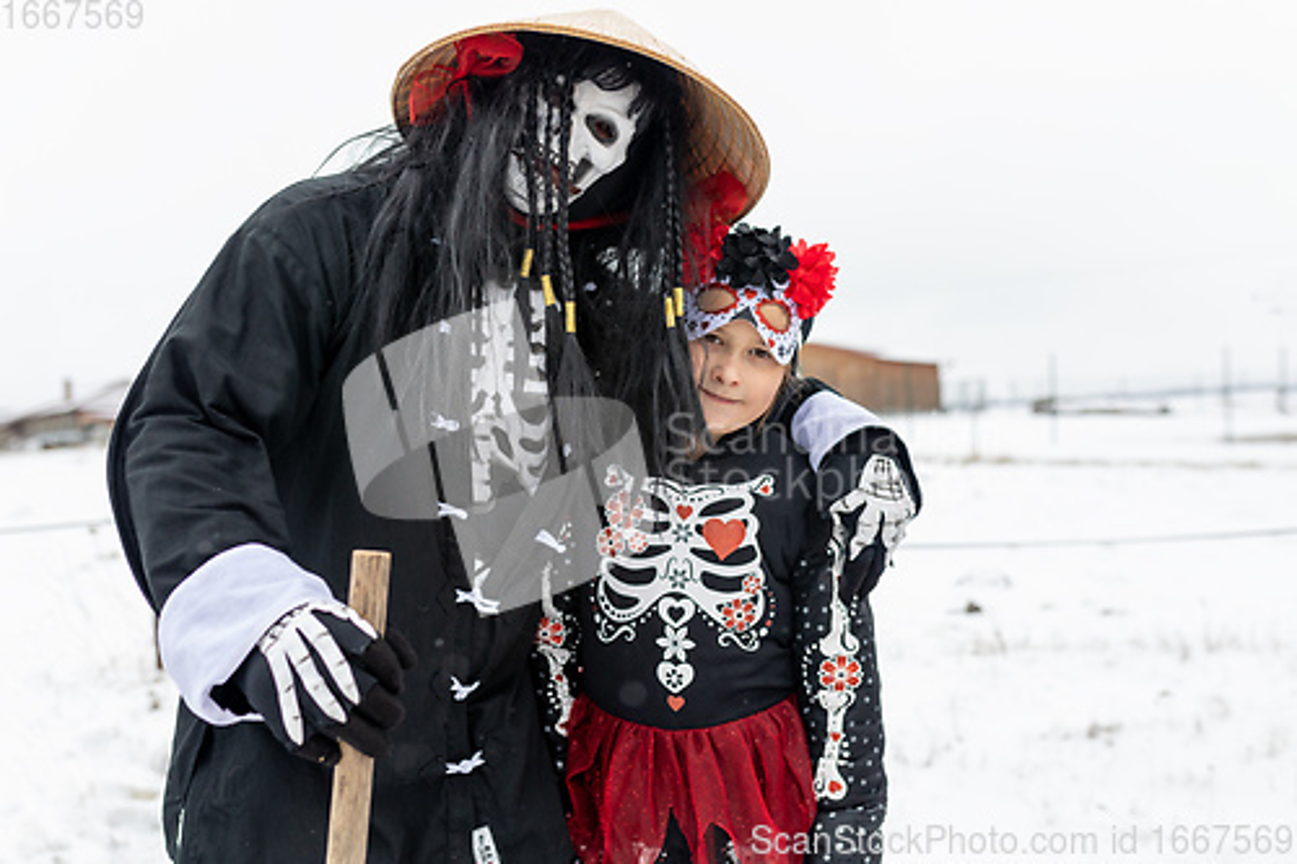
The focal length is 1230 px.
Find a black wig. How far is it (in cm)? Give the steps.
Position in the image: (548, 242)
Edges: (450, 97), (693, 434)
Size in the image = √((693 - 450)² + (434 - 97)²) = 415 px
True size ≈ 47.6 cm
Depth = focal length × true size / size in the image = 1230 × 47.6 / 415 = 141.1 cm
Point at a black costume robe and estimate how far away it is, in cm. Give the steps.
Position in the image: (307, 507)
Edges: (224, 247), (416, 860)
Size in the image = √((416 - 224)² + (860 - 247)²) = 642 px
True size ≈ 66.7 cm
Depth = focal length × true size / size in the image = 1230 × 66.7 / 642 = 127.8 cm
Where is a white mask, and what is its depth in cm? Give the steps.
Position in the image: (587, 141)
Edges: (514, 206), (639, 89)
Size in the image = √((639 - 514)² + (206 - 89)²) = 171 px
True size ≈ 19.9 cm
Depth = focal length × true size / size in the image = 1230 × 19.9 / 171 = 143.1 cm
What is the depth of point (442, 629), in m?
1.363
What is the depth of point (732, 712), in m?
1.702
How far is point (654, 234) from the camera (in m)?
1.523
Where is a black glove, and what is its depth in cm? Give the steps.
Position in the image: (322, 683)
Edges: (216, 688), (400, 683)
Size in the image = √((400 - 216)² + (688 - 683)²) = 184 px
True size ≈ 16.1 cm
Depth = focal length × true size / size in the image = 1230 × 16.1 / 184 = 107.6 cm
